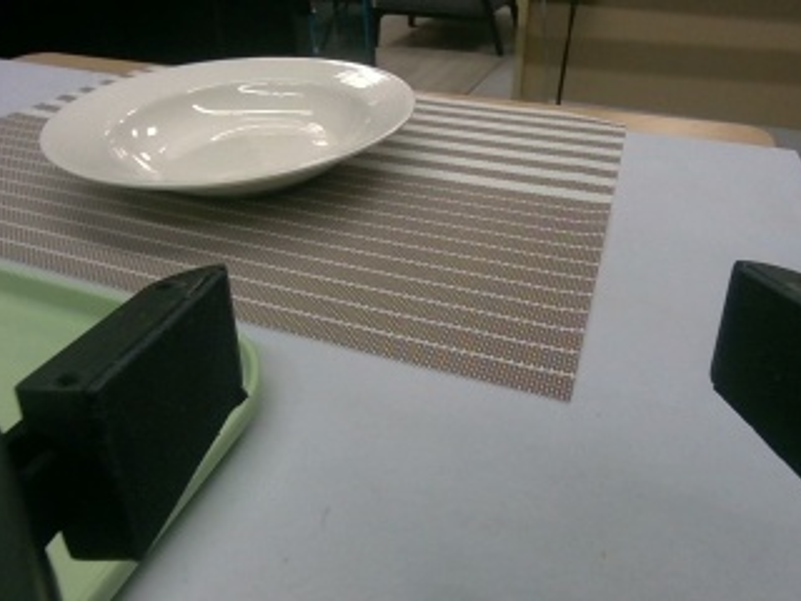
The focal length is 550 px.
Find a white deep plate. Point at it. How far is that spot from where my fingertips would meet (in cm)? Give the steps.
Where the fingertips would meet: pixel (480, 332), depth ~ 11.2 cm
White deep plate: pixel (219, 118), depth ~ 38.0 cm
Ahead = object depth - fingertip depth = 38.0 - 11.2 = 26.8 cm
Right of the fingertips ~ -16.1 cm
Down from the fingertips ~ -13.3 cm
Straight-line distance = sqrt(ahead**2 + right**2 + down**2) = sqrt(26.8**2 + (-16.1)**2 + (-13.3)**2) = 34.0 cm
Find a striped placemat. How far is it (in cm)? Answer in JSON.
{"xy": [446, 264], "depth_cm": 26.0}
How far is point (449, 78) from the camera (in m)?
2.855
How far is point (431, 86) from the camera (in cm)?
275.5
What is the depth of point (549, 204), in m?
0.307
